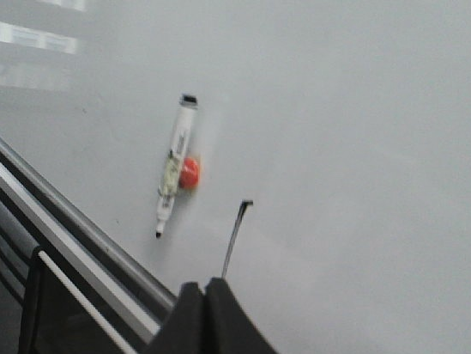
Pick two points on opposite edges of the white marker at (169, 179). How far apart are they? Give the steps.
True size ≈ 14.1 cm
Opposite edges: (156, 237), (190, 95)
Size in the image = √((190 - 156)² + (237 - 95)²) = 146 px
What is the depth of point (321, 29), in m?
0.287
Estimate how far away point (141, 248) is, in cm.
44.1
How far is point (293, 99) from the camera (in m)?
0.304
